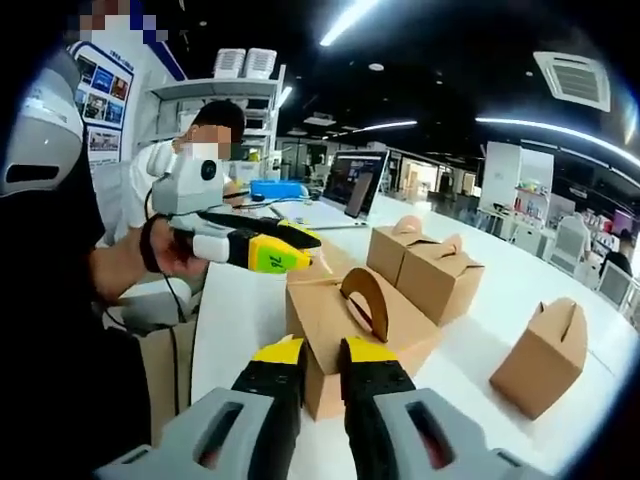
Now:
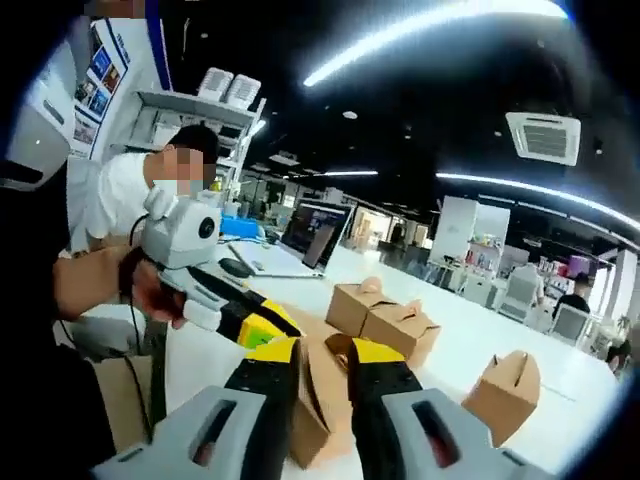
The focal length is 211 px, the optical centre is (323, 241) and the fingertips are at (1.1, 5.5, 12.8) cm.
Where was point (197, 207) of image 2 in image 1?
[198, 156]
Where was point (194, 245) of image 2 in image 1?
[199, 188]
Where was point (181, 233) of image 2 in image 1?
[183, 179]
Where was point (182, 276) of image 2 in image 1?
[191, 219]
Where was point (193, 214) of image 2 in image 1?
[193, 161]
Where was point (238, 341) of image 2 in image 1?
[249, 266]
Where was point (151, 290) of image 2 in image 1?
[168, 245]
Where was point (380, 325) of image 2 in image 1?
[418, 264]
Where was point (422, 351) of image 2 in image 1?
[465, 296]
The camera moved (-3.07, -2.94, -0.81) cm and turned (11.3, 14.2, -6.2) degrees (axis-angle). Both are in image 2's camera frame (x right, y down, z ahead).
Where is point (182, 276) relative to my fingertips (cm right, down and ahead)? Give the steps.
Same point in image 1: (191, 219)
Lens distortion: too large to triangulate
Depth by eye ≈ 15.7 cm
Right of the camera ≈ -12.7 cm
Down from the camera ≈ 3.2 cm
Offset = (right, down, depth) - fingertips = (-12.7, 3.2, 15.7) - (1.1, 5.5, 12.8) = (-13.8, -2.3, 2.9) cm
Between the fingers? no
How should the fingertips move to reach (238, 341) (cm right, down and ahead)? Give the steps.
Same point in image 1: (249, 266)
Lens distortion: too large to triangulate
Depth by eye ≈ 15.3 cm
Right of the camera ≈ -7.2 cm
Down from the camera ≈ 8.5 cm
Offset = (right, down, depth) - fingertips = (-7.2, 8.5, 15.3) - (1.1, 5.5, 12.8) = (-8.3, 3.0, 2.5) cm
Between the fingers? no
